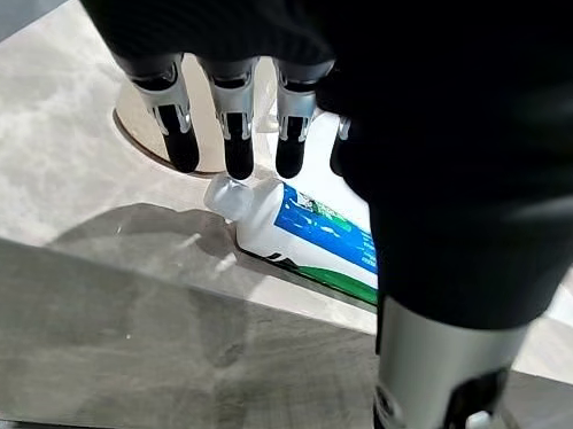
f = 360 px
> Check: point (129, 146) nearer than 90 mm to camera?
nope
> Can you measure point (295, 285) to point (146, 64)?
121 mm
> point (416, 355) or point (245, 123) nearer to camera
point (416, 355)
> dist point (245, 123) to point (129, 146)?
71 mm
